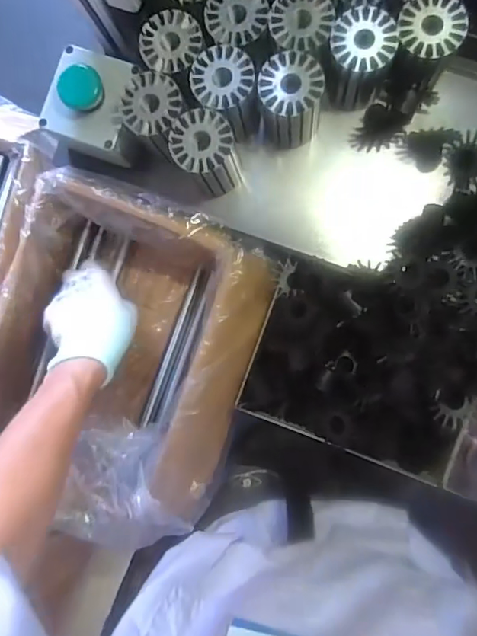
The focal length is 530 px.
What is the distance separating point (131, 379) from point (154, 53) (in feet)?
1.127

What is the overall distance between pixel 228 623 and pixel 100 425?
35.3cm

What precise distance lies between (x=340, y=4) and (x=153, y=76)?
0.162 meters

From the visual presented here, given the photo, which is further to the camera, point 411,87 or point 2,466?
point 411,87

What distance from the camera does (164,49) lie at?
1.402ft

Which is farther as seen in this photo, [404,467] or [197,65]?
[404,467]

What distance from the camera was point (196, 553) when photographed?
0.397 metres

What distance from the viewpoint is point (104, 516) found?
1.582 feet

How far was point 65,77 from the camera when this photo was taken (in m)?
0.444

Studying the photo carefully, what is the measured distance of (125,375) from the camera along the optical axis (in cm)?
60.4

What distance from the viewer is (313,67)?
1.353 ft

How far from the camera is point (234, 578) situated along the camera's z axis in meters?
0.406

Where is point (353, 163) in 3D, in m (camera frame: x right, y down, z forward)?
(0.108, -0.147, 0.488)

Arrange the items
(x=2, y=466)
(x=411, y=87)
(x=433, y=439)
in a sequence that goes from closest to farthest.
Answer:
(x=2, y=466), (x=411, y=87), (x=433, y=439)

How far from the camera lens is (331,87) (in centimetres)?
46.8

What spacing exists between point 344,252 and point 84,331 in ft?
0.850

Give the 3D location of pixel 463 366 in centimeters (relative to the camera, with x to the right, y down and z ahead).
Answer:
(19.4, 4.0, 45.4)

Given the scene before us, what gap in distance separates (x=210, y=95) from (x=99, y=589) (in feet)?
1.680

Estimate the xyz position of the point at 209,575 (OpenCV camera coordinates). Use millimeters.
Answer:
(-21, 191, 402)

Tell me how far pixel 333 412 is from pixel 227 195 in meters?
0.230

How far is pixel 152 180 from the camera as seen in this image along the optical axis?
0.527 meters

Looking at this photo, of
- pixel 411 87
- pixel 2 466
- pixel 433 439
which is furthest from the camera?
pixel 433 439

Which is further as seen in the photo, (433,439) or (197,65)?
(433,439)
